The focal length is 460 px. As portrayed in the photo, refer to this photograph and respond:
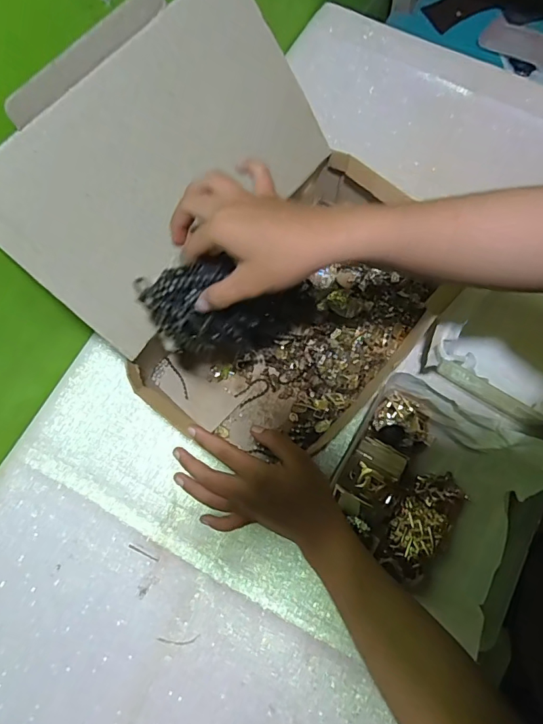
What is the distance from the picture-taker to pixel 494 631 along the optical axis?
402mm

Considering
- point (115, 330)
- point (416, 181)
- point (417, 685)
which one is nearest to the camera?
point (417, 685)

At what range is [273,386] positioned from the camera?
1.763 feet

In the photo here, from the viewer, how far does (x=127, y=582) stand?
49.5 cm

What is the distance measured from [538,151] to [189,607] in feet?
2.37

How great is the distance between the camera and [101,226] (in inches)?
16.05

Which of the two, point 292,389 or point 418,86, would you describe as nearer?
point 292,389

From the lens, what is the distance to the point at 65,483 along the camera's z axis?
52.8 centimetres

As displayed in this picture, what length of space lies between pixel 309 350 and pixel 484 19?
2.521ft

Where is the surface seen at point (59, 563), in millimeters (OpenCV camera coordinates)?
(-232, 221, 503)

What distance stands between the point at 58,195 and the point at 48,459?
30.3 centimetres

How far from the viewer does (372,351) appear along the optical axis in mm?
522

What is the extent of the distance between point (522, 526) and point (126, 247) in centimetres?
46.3

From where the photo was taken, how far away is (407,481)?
49.0 cm

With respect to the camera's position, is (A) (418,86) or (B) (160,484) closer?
(B) (160,484)

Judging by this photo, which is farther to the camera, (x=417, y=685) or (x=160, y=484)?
(x=160, y=484)

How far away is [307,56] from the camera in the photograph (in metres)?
0.66

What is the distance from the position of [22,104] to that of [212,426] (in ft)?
1.12

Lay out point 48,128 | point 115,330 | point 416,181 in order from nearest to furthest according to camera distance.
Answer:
point 48,128 → point 115,330 → point 416,181

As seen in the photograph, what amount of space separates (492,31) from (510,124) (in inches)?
13.73

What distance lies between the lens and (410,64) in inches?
25.82

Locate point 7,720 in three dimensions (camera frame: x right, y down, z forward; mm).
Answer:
(-268, 365, 463)

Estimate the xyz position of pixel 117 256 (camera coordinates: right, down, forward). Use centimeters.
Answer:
(-13.8, -9.4, 42.1)
